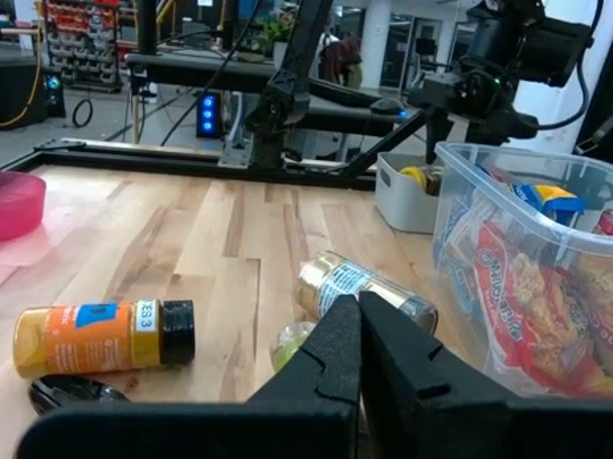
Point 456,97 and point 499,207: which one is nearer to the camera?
point 499,207
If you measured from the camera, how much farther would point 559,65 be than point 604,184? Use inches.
3.5 inches
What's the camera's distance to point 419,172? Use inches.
23.7 inches
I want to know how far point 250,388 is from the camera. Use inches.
12.2 inches
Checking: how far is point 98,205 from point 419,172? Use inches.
17.3 inches
